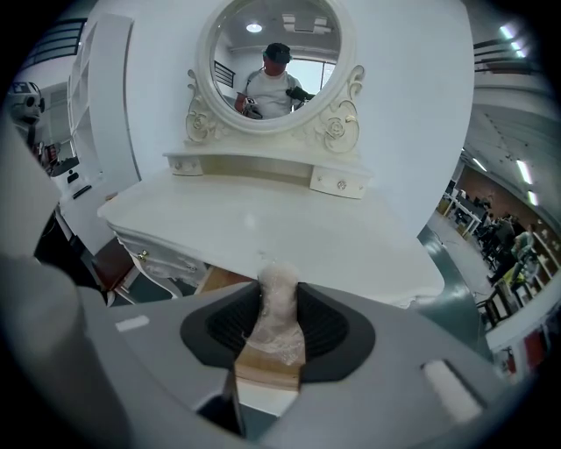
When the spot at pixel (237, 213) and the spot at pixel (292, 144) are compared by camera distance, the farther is the spot at pixel (292, 144).
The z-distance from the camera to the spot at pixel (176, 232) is 22.1 cm.
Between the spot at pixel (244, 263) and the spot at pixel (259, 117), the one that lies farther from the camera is the spot at pixel (259, 117).
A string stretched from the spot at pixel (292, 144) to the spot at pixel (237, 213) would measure 32.5 cm.
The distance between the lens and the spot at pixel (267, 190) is 37.5 cm.
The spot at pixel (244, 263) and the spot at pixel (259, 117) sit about 48.8 cm from each other.
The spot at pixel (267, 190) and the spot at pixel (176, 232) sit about 25.4 cm from each other.
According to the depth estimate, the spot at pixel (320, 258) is 21.1 cm from the camera.
